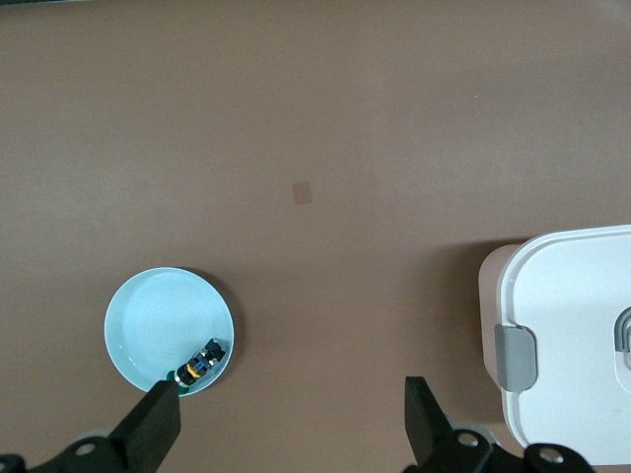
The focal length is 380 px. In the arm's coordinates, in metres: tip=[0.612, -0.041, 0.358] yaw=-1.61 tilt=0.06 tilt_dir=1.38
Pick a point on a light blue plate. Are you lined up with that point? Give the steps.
Light blue plate: at (165, 312)
Where the gripper would land: (326, 264)
Offset right in the picture ~ -0.232 m
Offset up in the picture ~ -0.067 m
Picture right, in the arm's axes = (cos(yaw), sin(yaw)) = (cos(-1.61), sin(-1.61)) = (-0.039, -0.999)
Picture up, in the arm's axes = (-sin(yaw), cos(yaw)) = (0.999, -0.039)
Move = offset right * picture right + offset up * picture up = -0.232 * (-0.039, -0.999) + (-0.067) * (0.999, -0.039) = (-0.058, 0.234) m
Goal = tip + move = (0.612, -0.041) + (-0.058, 0.234) = (0.554, 0.193) m
Distance to move = sqrt((-0.058)**2 + 0.234**2) = 0.241 m
Lined up (within 0.02 m)? 0.241 >= 0.02, so no
